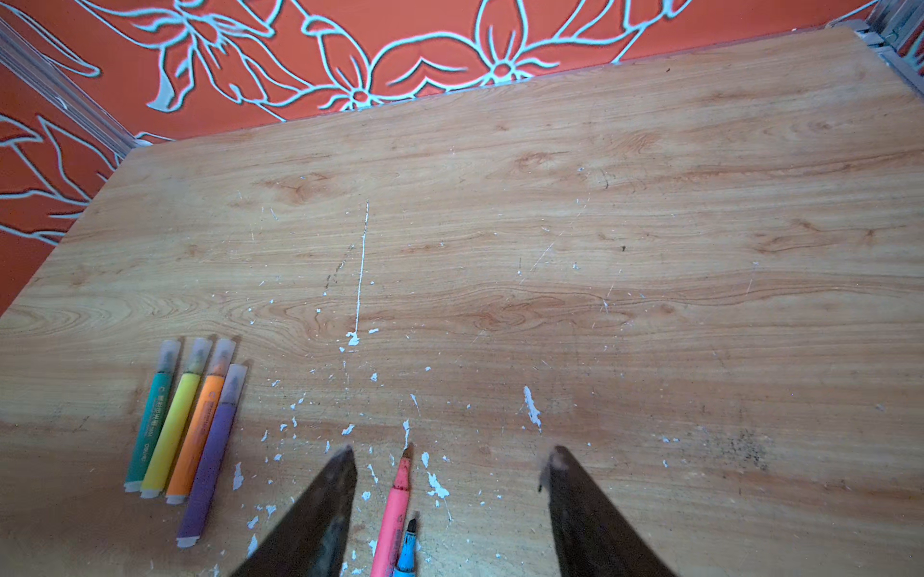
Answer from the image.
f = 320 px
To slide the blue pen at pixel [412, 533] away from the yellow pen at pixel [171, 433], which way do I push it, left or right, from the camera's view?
Right
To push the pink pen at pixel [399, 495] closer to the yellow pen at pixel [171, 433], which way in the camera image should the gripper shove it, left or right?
Left
